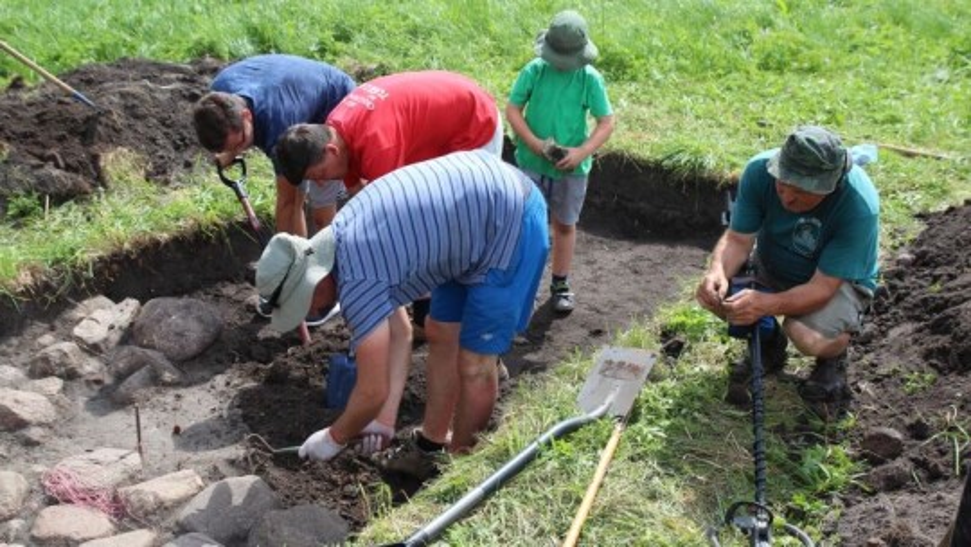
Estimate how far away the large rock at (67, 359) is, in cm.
612.9
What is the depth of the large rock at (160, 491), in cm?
510.9
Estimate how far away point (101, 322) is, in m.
6.39
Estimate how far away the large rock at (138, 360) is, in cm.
620.3
